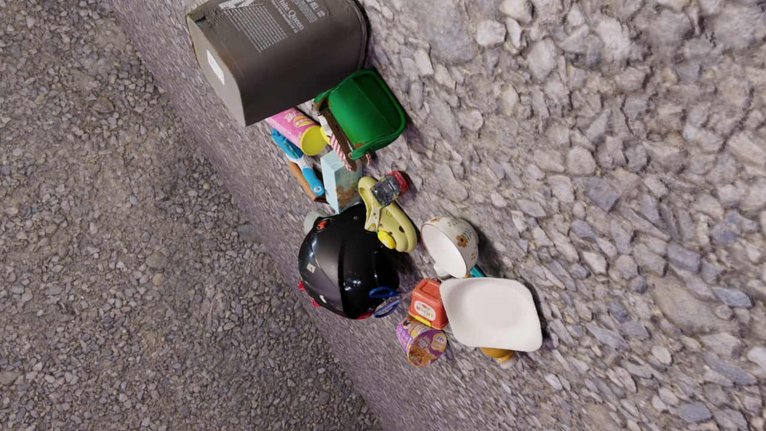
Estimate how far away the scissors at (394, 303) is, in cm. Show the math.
Opposite edges: (369, 293), (411, 293)
Physical size across the line of sight ≈ 9.5 cm
Apparent size = 411 - 369 = 42 px
Focal length ≈ 550 px
Depth = focal length × physical size / apparent size = 550 × 9.5 / 42 = 124.4 cm
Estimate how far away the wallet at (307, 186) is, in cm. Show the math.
Opposite edges: (288, 162), (327, 203)
Physical size across the line of sight ≈ 14.6 cm
Apparent size = √((327 - 288)² + (203 - 162)²) = 57 px
Depth = focal length × physical size / apparent size = 550 × 14.6 / 57 = 140.9 cm
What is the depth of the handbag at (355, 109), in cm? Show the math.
Opposite edges: (342, 80), (387, 146)
Physical size across the line of sight ≈ 12.9 cm
Apparent size = √((387 - 342)² + (146 - 80)²) = 80 px
Depth = focal length × physical size / apparent size = 550 × 12.9 / 80 = 88.7 cm
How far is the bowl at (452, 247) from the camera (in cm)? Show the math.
Opposite edges: (446, 216), (446, 276)
Physical size across the line of sight ≈ 10.4 cm
Apparent size = 276 - 216 = 60 px
Depth = focal length × physical size / apparent size = 550 × 10.4 / 60 = 95.3 cm
